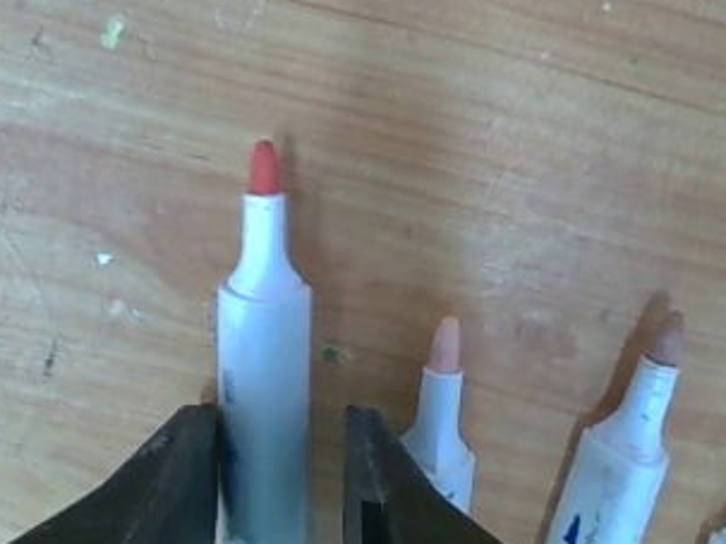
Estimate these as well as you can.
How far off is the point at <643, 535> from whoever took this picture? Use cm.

Approximately 15.5 centimetres

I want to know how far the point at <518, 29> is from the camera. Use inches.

Approximately 5.4 inches

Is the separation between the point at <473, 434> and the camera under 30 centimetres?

Yep

